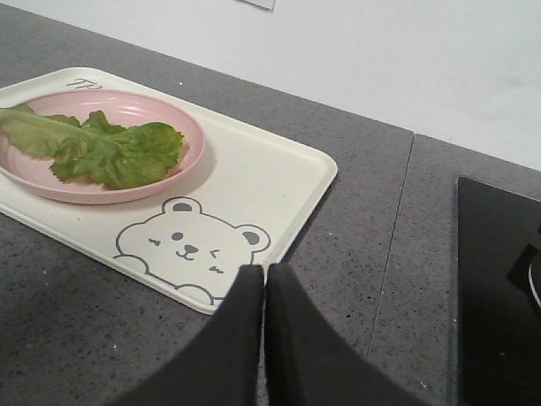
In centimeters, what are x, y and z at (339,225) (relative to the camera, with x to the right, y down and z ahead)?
(6.7, 2.2, 42.4)

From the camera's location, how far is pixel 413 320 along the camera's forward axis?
34.6cm

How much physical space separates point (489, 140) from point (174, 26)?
1.629 ft

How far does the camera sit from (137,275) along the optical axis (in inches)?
12.50

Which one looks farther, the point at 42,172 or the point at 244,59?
the point at 244,59

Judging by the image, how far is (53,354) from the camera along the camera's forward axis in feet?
0.880

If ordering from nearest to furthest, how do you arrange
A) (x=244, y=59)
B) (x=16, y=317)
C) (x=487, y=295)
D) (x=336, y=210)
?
(x=16, y=317), (x=487, y=295), (x=336, y=210), (x=244, y=59)

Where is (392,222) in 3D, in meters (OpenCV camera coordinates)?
(0.123, 0.019, 0.447)

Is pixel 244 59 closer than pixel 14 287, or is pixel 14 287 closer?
pixel 14 287

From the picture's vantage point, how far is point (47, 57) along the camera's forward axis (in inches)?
24.32

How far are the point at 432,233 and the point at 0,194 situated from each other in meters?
0.398

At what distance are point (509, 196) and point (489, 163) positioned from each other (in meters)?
0.096

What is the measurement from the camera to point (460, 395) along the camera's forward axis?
29.4 centimetres

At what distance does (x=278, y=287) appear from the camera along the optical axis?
101mm

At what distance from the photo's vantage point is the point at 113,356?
0.899ft

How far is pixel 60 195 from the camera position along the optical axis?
13.93 inches

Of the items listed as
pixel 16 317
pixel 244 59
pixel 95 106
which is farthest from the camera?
pixel 244 59

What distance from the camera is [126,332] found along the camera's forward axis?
11.37 inches

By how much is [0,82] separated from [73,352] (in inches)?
16.13

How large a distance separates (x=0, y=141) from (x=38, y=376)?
23.8 cm

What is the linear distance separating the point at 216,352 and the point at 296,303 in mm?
24

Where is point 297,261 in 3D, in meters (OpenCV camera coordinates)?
(0.023, 0.049, 0.373)

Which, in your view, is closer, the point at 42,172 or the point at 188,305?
the point at 188,305
